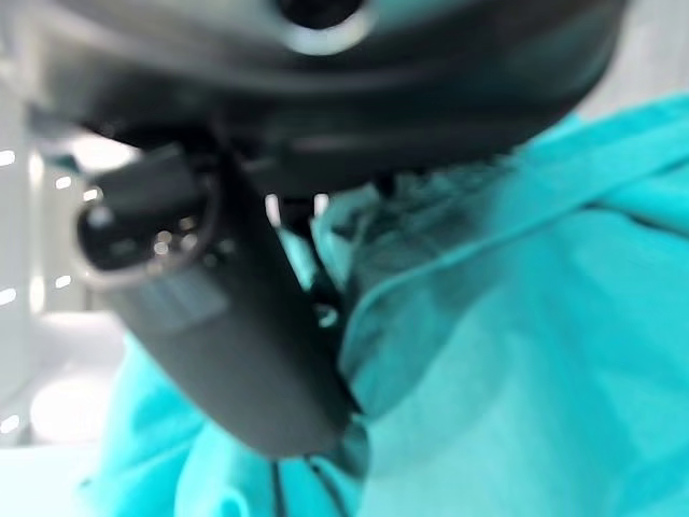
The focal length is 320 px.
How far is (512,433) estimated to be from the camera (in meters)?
0.082

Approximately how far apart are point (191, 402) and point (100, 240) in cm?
4.3

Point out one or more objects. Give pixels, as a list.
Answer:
- teal cloth (518, 357)

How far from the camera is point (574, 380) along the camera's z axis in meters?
0.086

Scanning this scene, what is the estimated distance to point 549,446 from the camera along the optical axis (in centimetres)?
8.0

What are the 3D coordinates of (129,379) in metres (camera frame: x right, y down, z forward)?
(-0.074, 0.038, 0.112)

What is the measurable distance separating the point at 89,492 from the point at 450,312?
0.413 ft

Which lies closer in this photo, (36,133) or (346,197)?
(36,133)

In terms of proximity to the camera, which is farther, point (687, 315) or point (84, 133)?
point (687, 315)

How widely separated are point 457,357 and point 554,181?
69mm

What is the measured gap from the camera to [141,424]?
10.7 centimetres

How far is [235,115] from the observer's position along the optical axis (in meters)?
0.060

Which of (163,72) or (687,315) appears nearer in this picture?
(163,72)

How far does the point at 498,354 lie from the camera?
0.091 m

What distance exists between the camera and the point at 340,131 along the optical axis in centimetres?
6.7

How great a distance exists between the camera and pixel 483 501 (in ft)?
0.265

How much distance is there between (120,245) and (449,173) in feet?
0.332

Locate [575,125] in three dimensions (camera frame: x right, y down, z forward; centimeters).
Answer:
(8.7, -5.4, 12.3)
